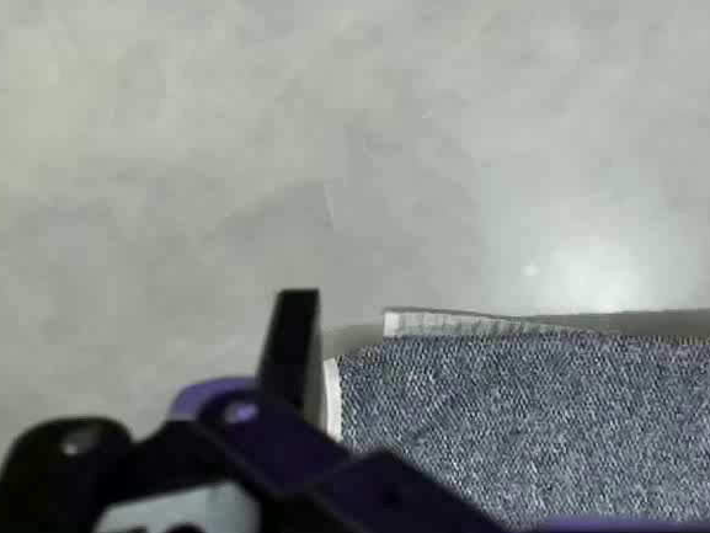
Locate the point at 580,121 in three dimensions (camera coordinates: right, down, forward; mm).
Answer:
(130, -84, 513)

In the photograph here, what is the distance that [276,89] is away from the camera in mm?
519

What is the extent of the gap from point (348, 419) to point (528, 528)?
141 millimetres

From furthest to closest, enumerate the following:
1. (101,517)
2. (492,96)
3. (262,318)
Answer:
(262,318) → (492,96) → (101,517)

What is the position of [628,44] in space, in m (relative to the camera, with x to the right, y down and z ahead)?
(0.154, -0.125, 0.496)

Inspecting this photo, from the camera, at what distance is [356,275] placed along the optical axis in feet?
1.822

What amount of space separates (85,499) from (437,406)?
46.7 cm

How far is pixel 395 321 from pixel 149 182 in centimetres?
17.1

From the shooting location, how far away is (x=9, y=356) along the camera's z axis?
0.591 meters

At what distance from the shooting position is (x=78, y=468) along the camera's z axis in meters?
0.105

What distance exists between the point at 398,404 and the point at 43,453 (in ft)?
1.503

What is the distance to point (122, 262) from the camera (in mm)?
563

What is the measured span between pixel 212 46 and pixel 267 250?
0.413 feet

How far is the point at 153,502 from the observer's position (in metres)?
0.113

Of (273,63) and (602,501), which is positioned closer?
(273,63)

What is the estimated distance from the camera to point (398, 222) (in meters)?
0.542

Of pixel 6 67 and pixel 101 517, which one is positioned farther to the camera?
pixel 6 67

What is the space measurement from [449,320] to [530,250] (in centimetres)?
6.6

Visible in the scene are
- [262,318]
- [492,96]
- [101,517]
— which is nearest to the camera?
[101,517]

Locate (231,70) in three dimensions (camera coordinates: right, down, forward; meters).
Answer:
(-0.070, -0.112, 0.517)

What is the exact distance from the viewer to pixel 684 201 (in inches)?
20.66

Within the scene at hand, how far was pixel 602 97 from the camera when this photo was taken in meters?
0.507

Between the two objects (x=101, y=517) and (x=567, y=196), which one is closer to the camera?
(x=101, y=517)
